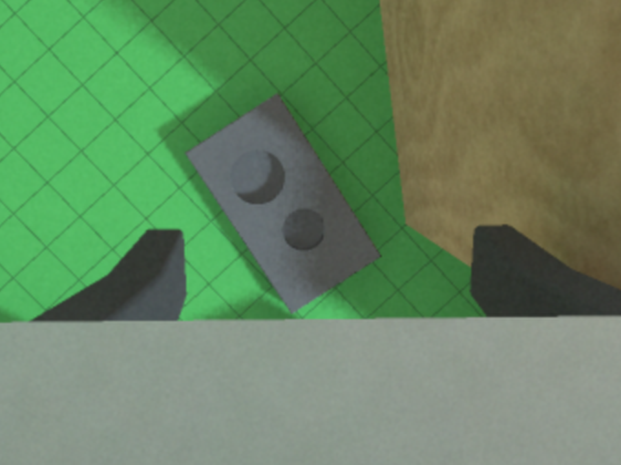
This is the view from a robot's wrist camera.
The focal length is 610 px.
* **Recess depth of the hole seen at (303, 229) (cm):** 0.5 cm
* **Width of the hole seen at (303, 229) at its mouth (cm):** 1.7 cm
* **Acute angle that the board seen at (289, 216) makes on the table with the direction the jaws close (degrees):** 58°
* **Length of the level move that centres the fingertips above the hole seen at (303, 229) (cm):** 1.5 cm
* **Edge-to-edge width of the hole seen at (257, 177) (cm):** 2.2 cm
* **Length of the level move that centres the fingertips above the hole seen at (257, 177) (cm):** 1.4 cm
